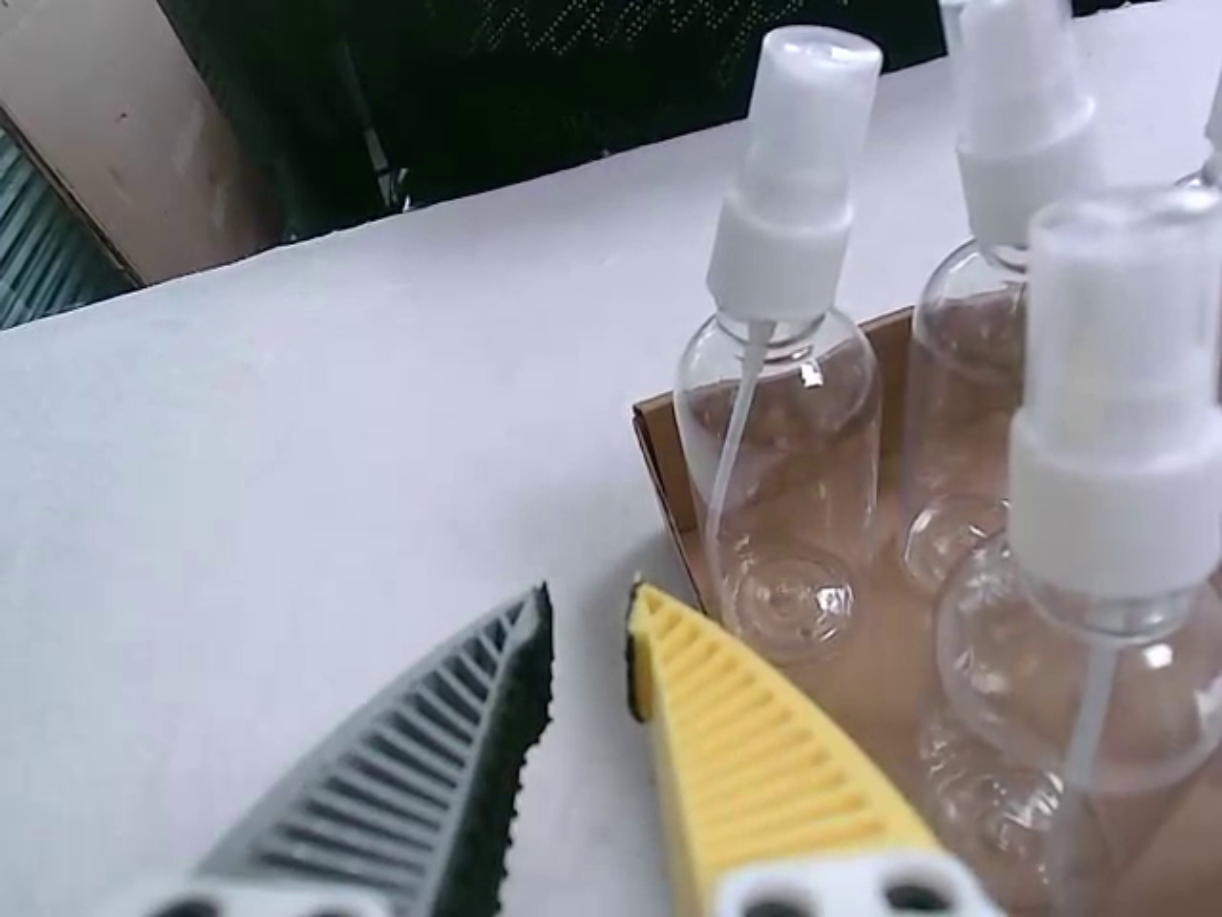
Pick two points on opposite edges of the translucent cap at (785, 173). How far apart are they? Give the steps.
Actual span ≈ 1.7 cm
Edges: (744, 164), (848, 188)
Span in pixels = √((848 − 744)² + (188 − 164)²) = 107 px
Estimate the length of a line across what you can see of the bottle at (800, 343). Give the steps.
Actual span ≈ 3.4 cm
Edges: (690, 343), (868, 344)
Span in pixels = √((868 − 690)² + (344 − 343)²) = 178 px
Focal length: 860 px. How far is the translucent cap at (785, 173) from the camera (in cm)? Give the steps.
Depth = focal length × actual span / span in pixels = 860 × 1.7 / 107 = 13.7 cm
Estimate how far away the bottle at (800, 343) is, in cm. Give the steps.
Depth = focal length × actual span / span in pixels = 860 × 3.4 / 178 = 16.4 cm
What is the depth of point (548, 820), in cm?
20.7
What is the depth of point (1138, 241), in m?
0.084
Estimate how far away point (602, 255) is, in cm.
35.5
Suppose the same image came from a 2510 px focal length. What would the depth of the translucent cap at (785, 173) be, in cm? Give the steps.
Depth = focal length × actual span / span in pixels = 2510 × 1.7 / 107 = 39.9 cm
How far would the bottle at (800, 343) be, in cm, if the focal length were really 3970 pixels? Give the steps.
Depth = focal length × actual span / span in pixels = 3970 × 3.4 / 178 = 75.8 cm
